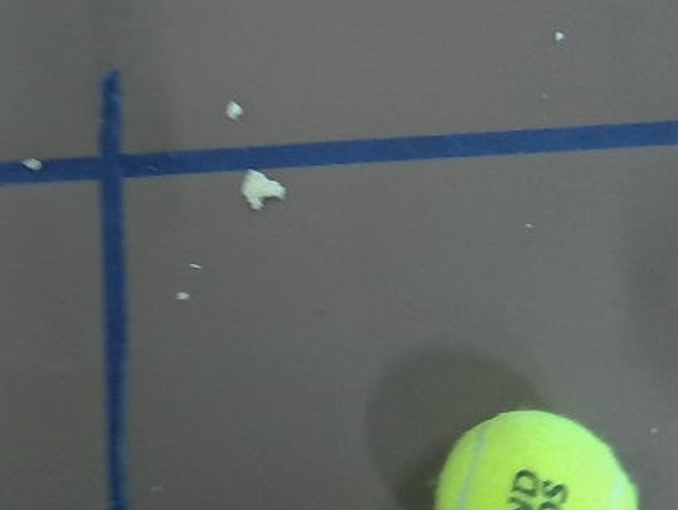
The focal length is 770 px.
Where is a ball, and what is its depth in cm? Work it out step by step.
Pixel: (531, 487)
Edge pixels: (438, 484), (632, 484)
Size in the image = 632 - 438 = 194 px
Real size ≈ 6.3 cm
Distance from the camera = focal length * real size / size in the image = 770 * 6.3 / 194 = 25.0 cm
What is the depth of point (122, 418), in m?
0.294
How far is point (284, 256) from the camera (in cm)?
29.5
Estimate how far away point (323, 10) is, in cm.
29.6
